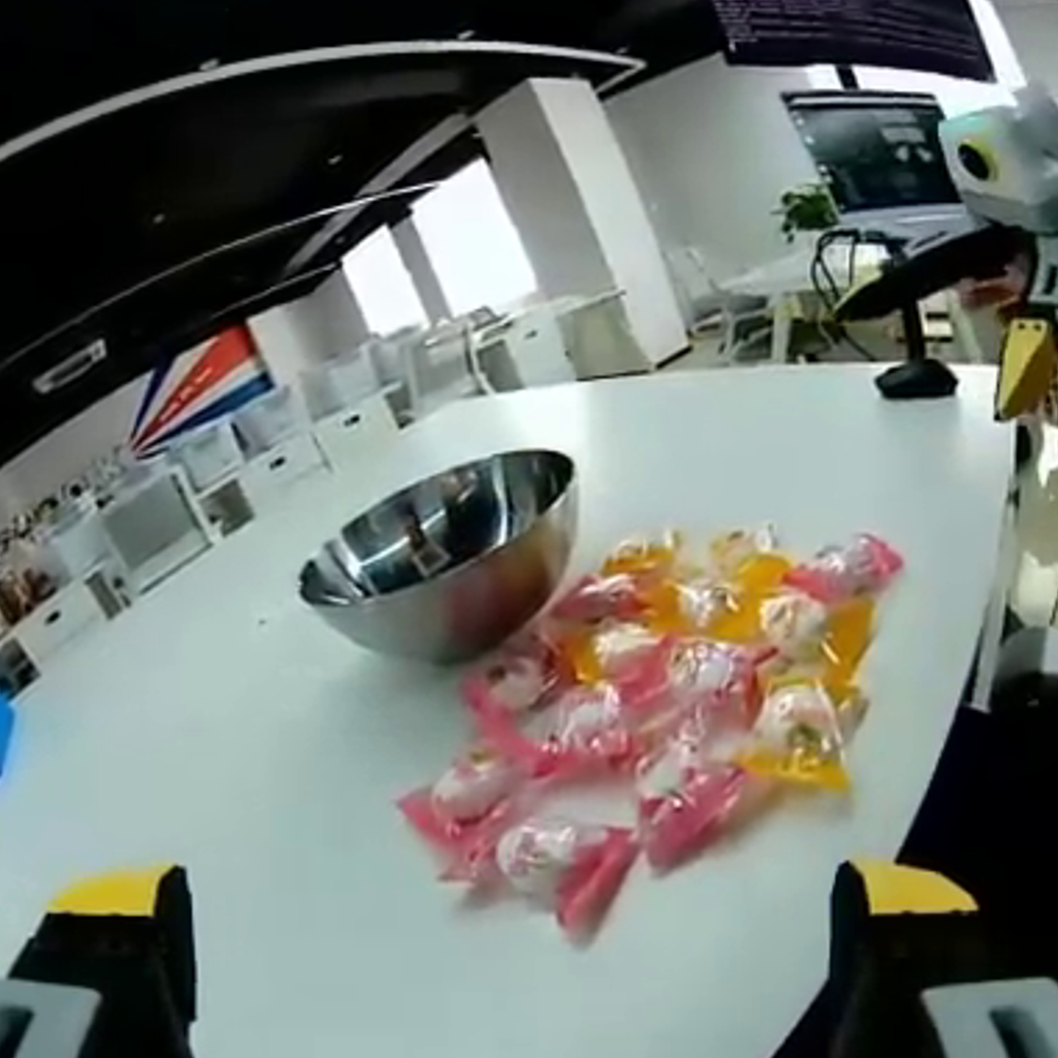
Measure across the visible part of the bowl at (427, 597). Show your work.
Physical size: about 15.3 cm
Edges: (334, 625), (573, 505)
Apparent size = sqrt((573 - 334)^2 + (625 - 505)^2) = 267 px
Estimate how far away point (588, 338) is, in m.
3.747
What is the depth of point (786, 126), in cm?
293.7
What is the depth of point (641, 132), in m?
3.718
